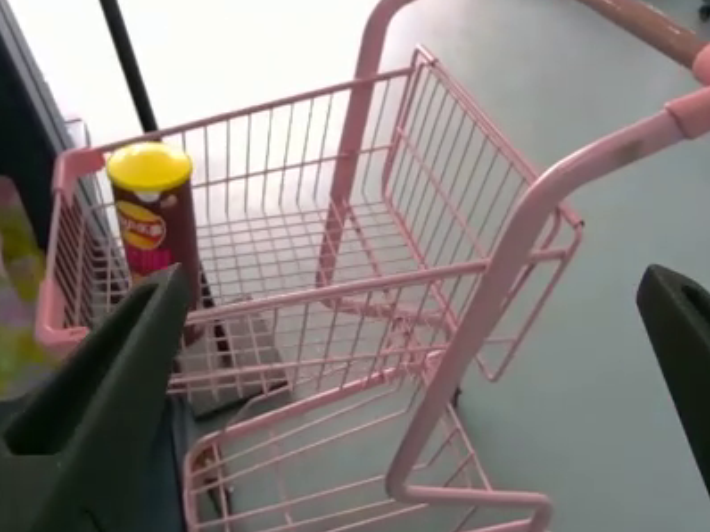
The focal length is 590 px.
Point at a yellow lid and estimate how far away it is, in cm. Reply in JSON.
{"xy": [147, 165], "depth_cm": 49.6}
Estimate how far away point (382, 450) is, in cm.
119.0
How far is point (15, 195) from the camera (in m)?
0.676
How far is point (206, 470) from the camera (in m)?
1.042
